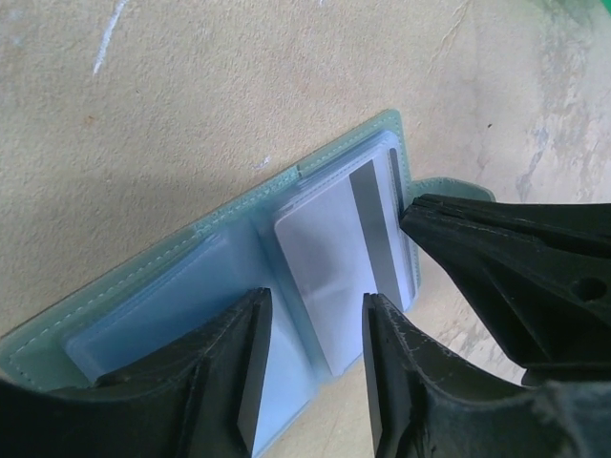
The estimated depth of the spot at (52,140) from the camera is 10.3 cm.
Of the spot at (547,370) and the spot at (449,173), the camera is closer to the spot at (547,370).
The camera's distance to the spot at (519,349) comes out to 16.3 cm.
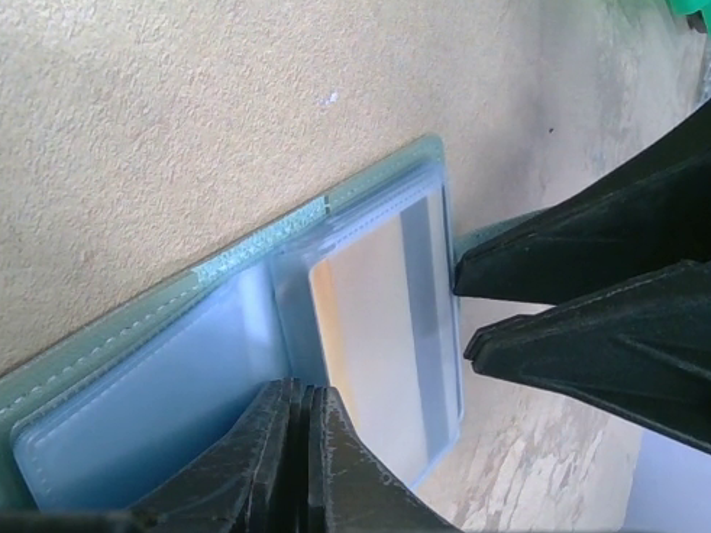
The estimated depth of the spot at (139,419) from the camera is 11.2 cm.
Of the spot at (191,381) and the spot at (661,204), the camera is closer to the spot at (191,381).
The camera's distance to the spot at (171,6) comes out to 11.4 cm.
